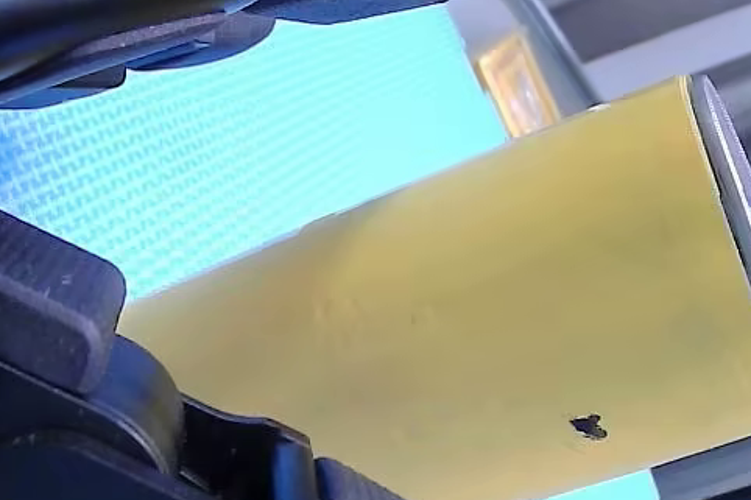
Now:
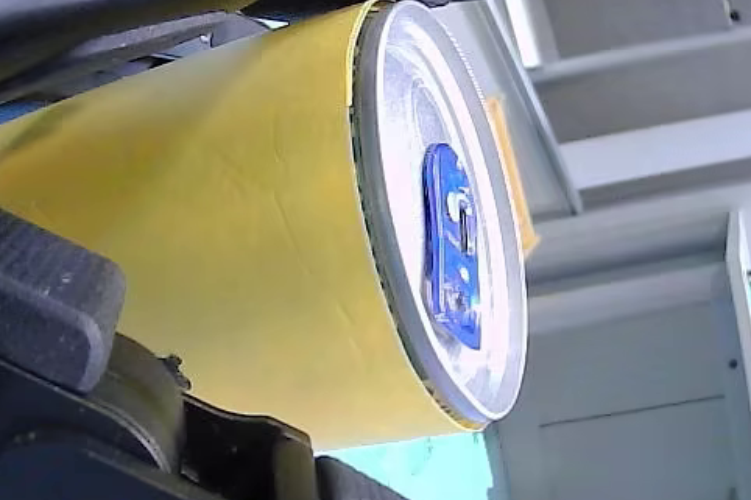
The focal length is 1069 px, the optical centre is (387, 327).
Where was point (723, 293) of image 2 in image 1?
out of view
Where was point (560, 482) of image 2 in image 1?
hidden
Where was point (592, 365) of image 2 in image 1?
hidden
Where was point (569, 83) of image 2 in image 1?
[582, 3]
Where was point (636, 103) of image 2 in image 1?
[650, 13]
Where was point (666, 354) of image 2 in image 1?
hidden
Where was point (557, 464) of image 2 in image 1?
hidden
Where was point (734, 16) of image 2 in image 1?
out of view
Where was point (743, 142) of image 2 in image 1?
out of view
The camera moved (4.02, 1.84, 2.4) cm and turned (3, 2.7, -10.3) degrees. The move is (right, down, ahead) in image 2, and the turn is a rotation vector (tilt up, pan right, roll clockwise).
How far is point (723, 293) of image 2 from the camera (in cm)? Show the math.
Same point in image 1: out of view, so can't triangulate
Estimated depth ≈ 168.5 cm
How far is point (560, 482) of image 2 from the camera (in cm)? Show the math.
Same point in image 1: hidden, so can't triangulate
Estimated depth ≈ 244.3 cm
